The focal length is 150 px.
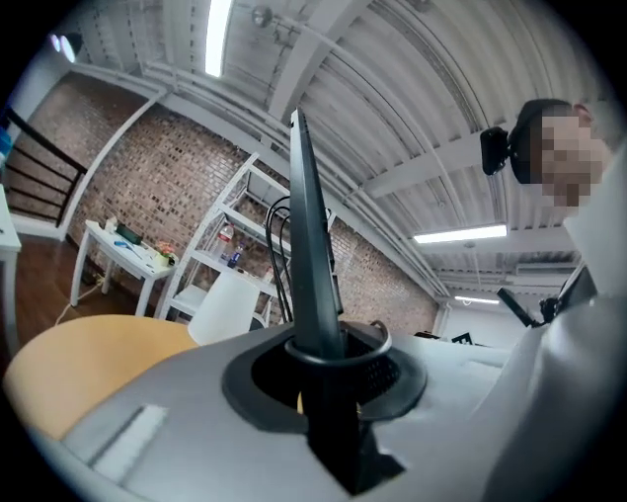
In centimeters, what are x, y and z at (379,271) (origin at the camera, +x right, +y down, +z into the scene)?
(125.8, 38.8, 268.5)

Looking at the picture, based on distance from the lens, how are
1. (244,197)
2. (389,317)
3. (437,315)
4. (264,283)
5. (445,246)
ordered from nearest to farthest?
1. (264,283)
2. (244,197)
3. (445,246)
4. (389,317)
5. (437,315)

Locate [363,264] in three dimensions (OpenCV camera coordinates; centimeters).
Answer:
(87.8, 23.4, 251.9)

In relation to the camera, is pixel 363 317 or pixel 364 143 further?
pixel 363 317

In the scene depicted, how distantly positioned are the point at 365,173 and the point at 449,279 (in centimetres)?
330.8

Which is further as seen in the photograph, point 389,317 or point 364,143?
point 389,317

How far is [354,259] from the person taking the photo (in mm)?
2438

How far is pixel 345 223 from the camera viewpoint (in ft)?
7.777

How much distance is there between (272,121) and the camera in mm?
1347

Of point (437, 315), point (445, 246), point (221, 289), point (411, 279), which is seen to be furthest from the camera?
point (437, 315)

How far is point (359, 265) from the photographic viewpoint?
2.484 meters

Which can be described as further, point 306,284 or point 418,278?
point 418,278

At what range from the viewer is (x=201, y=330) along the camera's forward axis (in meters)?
0.273

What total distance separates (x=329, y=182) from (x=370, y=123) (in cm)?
90.6

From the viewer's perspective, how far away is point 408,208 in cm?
212.4

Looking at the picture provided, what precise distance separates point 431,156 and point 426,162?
0.093 meters

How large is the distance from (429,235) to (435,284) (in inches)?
94.45

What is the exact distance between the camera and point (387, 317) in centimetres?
274.9

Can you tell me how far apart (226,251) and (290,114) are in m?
1.869

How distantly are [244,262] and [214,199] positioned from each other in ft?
2.777

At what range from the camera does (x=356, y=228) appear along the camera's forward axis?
245.6 cm

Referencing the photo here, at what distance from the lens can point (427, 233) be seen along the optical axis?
5.339 feet

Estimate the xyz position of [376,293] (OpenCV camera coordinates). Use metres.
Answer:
(1.190, 0.815, 2.631)
